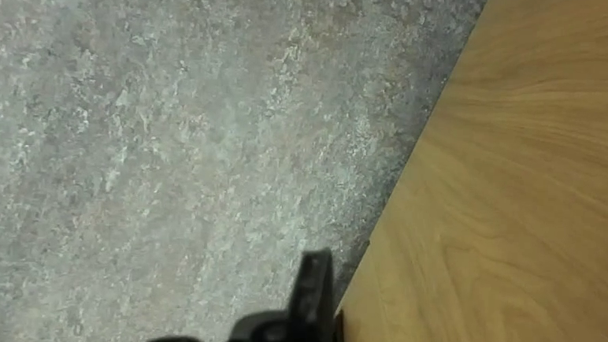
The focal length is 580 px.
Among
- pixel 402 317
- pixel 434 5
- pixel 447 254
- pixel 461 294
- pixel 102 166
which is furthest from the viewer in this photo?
pixel 102 166

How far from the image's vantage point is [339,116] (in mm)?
863

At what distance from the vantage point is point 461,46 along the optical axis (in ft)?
2.751

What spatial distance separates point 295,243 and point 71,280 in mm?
346

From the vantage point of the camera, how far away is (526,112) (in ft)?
1.480

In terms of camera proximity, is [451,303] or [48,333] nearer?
[451,303]

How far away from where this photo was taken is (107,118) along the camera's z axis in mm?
885

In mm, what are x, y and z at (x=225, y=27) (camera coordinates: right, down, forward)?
(-109, -204, 856)

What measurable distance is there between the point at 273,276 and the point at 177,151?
23.8cm

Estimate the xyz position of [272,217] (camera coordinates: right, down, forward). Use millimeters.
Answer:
(-46, 72, 889)

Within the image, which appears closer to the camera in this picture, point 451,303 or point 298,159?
point 451,303

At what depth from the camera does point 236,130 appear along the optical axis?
0.875 meters

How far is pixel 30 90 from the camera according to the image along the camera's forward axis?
88.7 cm

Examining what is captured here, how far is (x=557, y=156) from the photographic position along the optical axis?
0.372 meters

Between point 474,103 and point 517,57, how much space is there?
0.076 m

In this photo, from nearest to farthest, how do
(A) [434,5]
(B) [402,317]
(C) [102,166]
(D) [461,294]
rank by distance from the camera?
(D) [461,294]
(B) [402,317]
(A) [434,5]
(C) [102,166]

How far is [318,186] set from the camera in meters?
0.879

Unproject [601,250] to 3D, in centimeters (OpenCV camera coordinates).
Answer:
(15.3, 4.1, 28.1)

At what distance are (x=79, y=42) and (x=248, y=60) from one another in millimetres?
237

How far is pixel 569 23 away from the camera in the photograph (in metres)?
0.451

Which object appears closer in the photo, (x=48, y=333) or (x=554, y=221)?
(x=554, y=221)

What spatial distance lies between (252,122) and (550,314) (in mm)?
627

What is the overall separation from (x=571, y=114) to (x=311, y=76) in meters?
0.518
